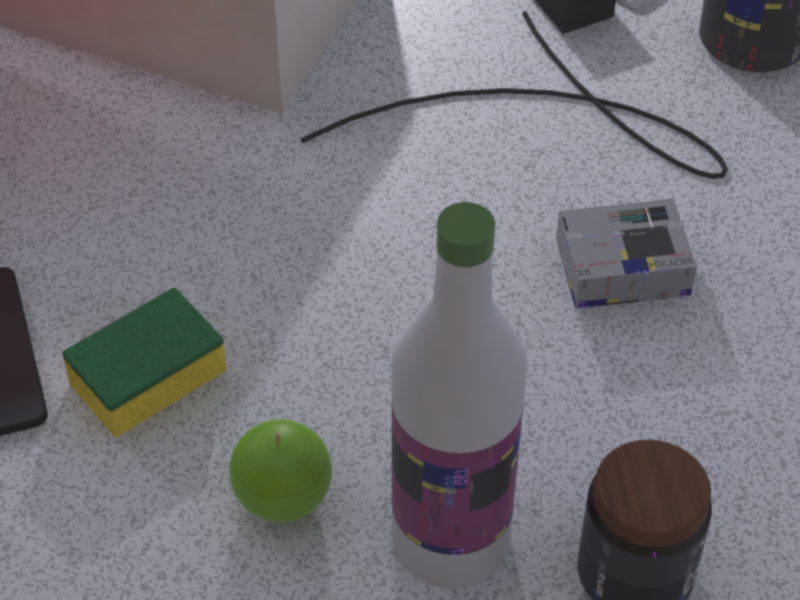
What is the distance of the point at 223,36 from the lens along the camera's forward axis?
1.342 m

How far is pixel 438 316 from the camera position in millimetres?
949

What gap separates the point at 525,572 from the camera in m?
1.122

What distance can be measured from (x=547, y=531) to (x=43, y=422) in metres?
0.344

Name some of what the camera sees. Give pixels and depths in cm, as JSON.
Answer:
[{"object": "sponge", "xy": [145, 361], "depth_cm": 118.1}, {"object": "box", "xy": [625, 253], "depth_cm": 124.8}]

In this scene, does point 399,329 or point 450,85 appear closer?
point 399,329

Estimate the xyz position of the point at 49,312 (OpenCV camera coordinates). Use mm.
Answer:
(-247, 9, 1254)

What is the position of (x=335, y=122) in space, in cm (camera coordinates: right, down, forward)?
(-5.0, -13.7, 136.8)

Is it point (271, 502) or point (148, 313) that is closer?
point (271, 502)

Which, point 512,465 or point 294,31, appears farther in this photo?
point 294,31

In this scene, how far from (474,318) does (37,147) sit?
53.6cm

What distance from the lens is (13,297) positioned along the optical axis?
1251 millimetres

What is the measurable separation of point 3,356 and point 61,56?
0.308 m

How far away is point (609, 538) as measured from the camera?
1043mm

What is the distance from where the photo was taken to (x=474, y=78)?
1.405 metres

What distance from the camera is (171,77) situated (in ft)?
4.601

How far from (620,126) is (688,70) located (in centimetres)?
8.8

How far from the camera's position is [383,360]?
1.228m
